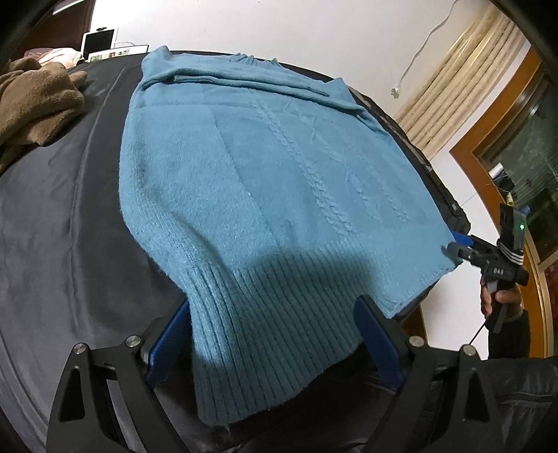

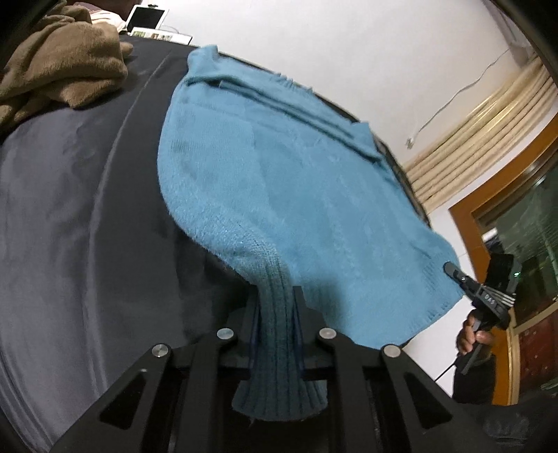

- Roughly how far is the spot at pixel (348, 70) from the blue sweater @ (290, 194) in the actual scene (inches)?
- 40.4 in.
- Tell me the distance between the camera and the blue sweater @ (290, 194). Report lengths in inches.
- 8.1 in.
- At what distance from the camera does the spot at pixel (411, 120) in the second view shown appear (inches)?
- 36.5 in.
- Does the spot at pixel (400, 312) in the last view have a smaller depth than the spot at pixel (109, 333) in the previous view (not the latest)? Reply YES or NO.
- NO.
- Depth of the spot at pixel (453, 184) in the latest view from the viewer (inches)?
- 32.8 in.
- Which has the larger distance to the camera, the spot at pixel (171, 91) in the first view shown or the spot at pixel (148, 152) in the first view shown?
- The spot at pixel (171, 91) in the first view shown.
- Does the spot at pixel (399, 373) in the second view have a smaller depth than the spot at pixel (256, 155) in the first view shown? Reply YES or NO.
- YES.
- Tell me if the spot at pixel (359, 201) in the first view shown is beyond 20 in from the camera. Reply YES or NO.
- NO.
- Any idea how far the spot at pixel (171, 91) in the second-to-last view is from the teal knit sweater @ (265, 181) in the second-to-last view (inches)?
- 7.8 in.
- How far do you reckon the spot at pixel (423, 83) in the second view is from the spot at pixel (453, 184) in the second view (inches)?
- 23.1 in.
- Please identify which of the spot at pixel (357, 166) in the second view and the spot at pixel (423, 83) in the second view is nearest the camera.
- The spot at pixel (357, 166) in the second view.
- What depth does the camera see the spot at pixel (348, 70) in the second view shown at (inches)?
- 30.5 in.
